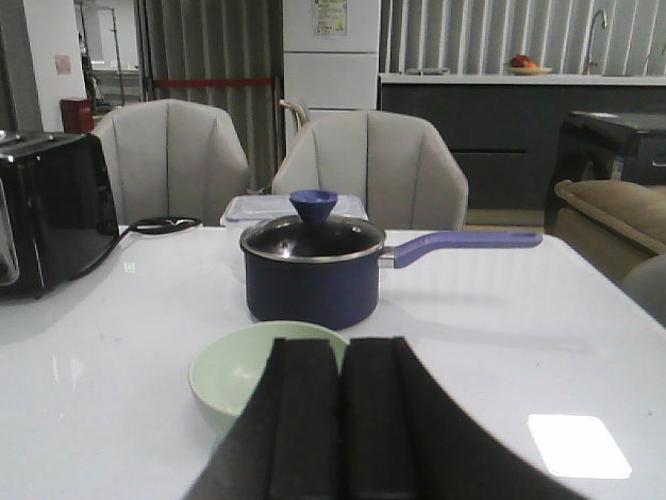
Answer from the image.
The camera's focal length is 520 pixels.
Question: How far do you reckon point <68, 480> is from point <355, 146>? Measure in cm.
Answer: Estimated: 111.1 centimetres.

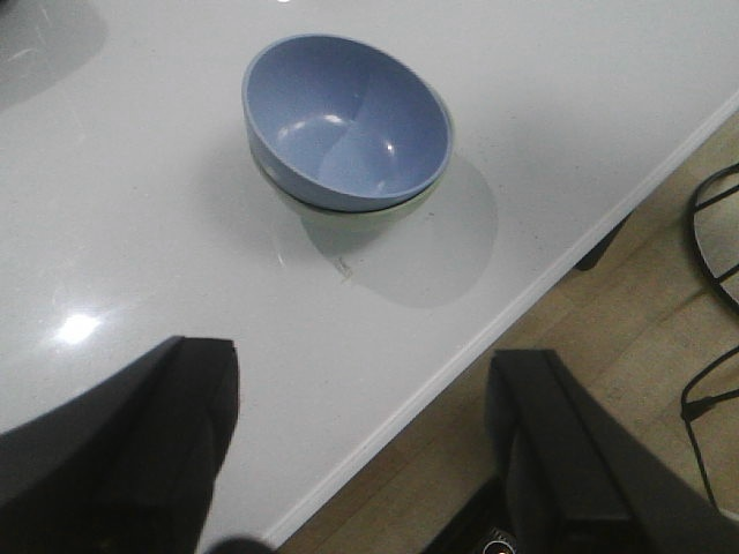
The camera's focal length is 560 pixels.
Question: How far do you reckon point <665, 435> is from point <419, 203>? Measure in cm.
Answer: Estimated: 101.7 centimetres.

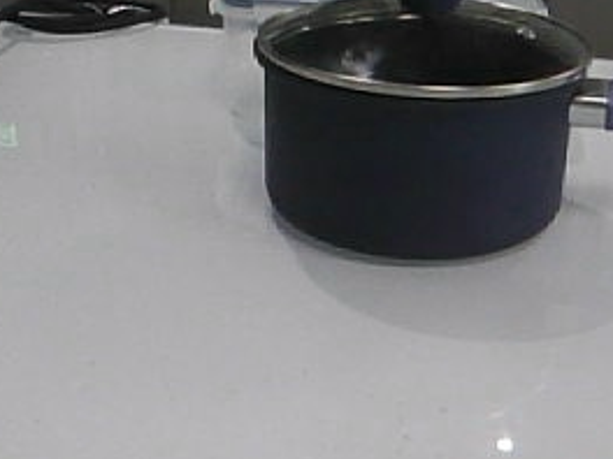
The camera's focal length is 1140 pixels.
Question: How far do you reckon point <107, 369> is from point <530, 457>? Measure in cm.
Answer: Estimated: 17.7 centimetres.

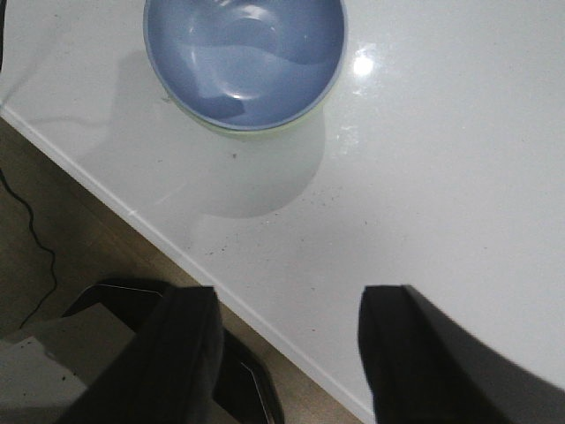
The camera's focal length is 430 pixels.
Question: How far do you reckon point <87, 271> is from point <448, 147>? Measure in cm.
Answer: Estimated: 98.2 centimetres.

